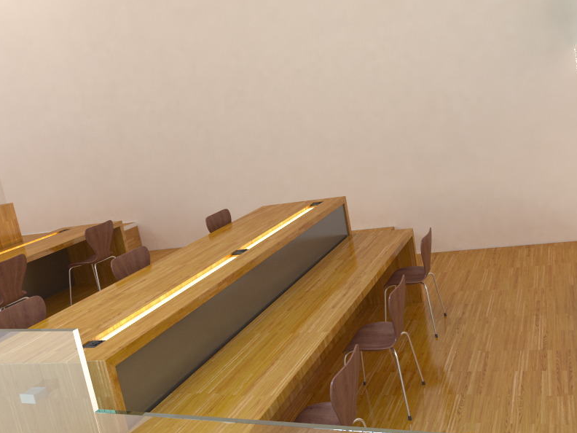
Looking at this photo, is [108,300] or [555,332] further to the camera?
[555,332]

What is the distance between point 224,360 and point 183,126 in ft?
15.4

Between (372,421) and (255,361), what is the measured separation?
878 millimetres

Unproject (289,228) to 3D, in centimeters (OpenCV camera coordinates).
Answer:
(1, 8, 436)

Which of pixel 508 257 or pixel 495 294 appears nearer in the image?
pixel 495 294

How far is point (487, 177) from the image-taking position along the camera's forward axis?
6239 millimetres

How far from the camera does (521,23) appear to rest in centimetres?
583

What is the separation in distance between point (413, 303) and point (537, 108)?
7.39ft

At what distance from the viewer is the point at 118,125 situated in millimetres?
7659

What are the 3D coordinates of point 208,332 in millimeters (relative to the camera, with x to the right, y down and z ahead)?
(-392, 567, 3166)

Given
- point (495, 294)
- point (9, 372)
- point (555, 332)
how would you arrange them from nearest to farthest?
point (9, 372) < point (555, 332) < point (495, 294)

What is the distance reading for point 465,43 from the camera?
19.8 feet

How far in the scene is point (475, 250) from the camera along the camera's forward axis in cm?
638

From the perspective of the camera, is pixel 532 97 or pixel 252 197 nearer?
pixel 532 97

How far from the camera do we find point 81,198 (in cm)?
810

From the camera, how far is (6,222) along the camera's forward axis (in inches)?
240

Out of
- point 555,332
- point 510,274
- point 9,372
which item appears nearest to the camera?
point 9,372

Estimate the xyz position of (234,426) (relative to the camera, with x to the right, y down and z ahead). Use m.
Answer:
(-0.17, 0.68, 2.08)

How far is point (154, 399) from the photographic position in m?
2.72

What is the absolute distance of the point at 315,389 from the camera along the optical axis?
3.96 m

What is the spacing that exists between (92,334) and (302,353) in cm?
94

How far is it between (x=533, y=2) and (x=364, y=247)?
2.85 metres

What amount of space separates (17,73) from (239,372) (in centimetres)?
650
